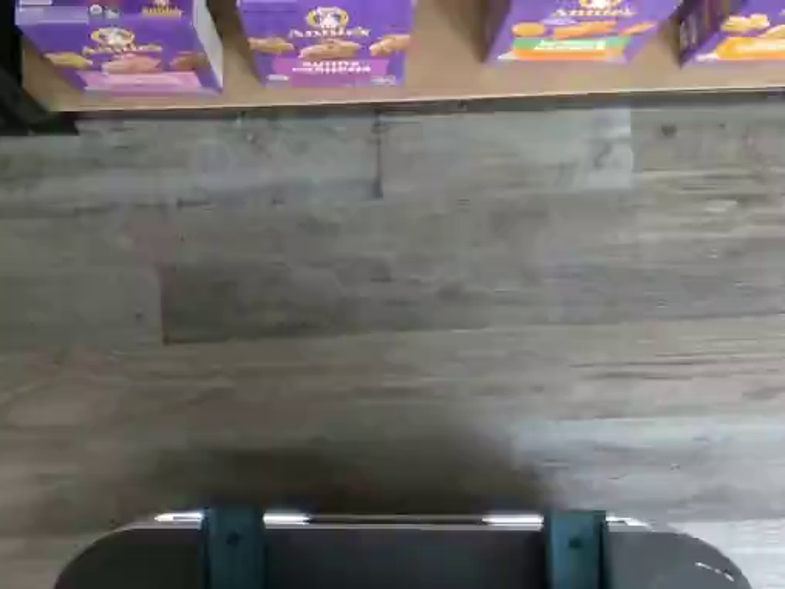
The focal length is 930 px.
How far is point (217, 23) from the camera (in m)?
0.923
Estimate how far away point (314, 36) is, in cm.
78.7
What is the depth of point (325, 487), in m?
0.984
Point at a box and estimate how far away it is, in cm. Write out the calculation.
Pixel: (121, 47)
Opposite edges: (37, 47), (221, 47)
Apparent size = 221 - 37 = 184 px
Real size: about 16.4 cm
Depth = focal length * real size / apparent size = 930 * 16.4 / 184 = 82.9 cm
